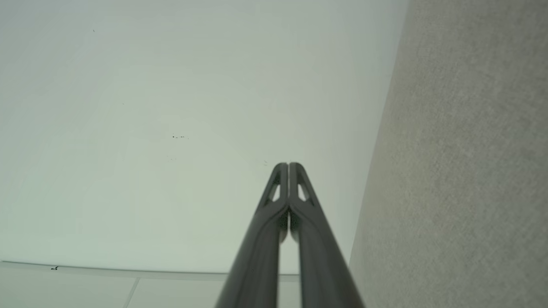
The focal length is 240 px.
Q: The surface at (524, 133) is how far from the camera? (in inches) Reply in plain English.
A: The depth of the surface at (524, 133) is 5.2 inches.
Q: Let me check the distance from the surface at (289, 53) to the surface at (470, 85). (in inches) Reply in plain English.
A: The straight-line distance between the surface at (289, 53) and the surface at (470, 85) is 17.0 inches.
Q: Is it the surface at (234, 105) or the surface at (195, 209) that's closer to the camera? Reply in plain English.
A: Depth-wise, of the surface at (234, 105) and the surface at (195, 209), the nearer is the surface at (234, 105).
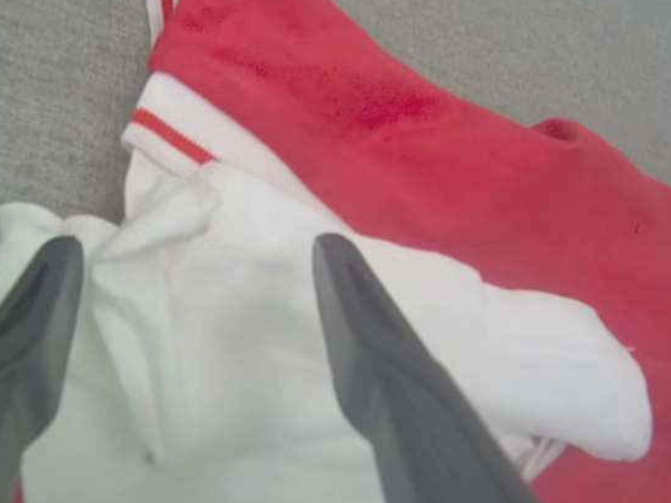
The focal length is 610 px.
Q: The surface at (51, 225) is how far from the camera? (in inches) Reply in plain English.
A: The depth of the surface at (51, 225) is 5.0 inches.
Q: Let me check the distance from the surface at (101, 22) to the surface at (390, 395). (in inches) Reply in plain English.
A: The straight-line distance between the surface at (101, 22) and the surface at (390, 395) is 5.2 inches.
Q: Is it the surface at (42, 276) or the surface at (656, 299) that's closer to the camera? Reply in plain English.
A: Depth-wise, of the surface at (42, 276) and the surface at (656, 299), the nearer is the surface at (42, 276).
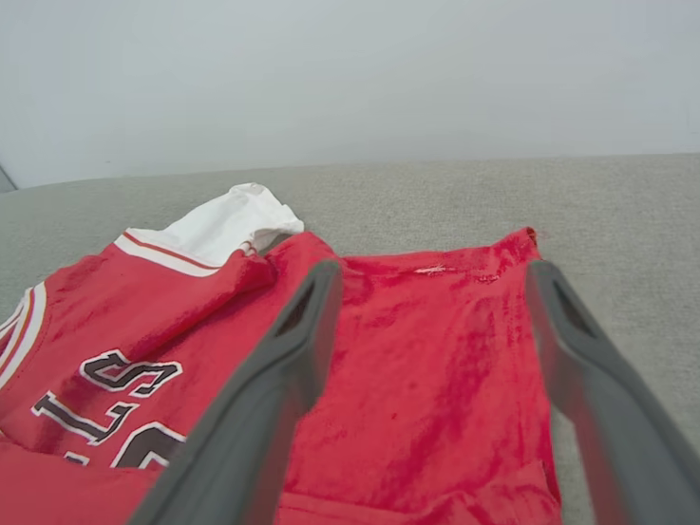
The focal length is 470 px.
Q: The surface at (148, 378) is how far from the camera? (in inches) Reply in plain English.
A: The depth of the surface at (148, 378) is 11.7 inches.
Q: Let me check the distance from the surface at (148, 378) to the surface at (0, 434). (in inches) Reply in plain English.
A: The straight-line distance between the surface at (148, 378) and the surface at (0, 434) is 2.9 inches.
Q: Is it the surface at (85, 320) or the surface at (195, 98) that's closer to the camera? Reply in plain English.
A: Depth-wise, of the surface at (85, 320) and the surface at (195, 98), the nearer is the surface at (85, 320).
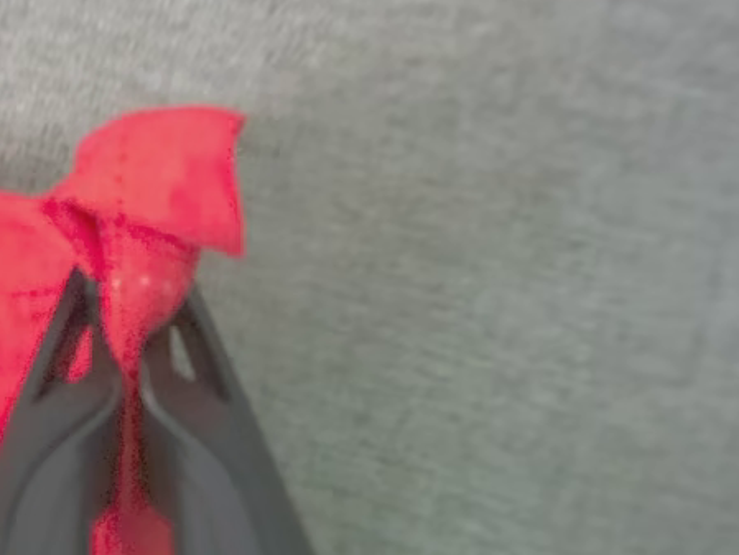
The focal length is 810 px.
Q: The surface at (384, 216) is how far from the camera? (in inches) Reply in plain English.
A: The depth of the surface at (384, 216) is 5.3 inches.
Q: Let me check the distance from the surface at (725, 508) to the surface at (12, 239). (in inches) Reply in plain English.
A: The straight-line distance between the surface at (725, 508) and the surface at (12, 239) is 4.6 inches.
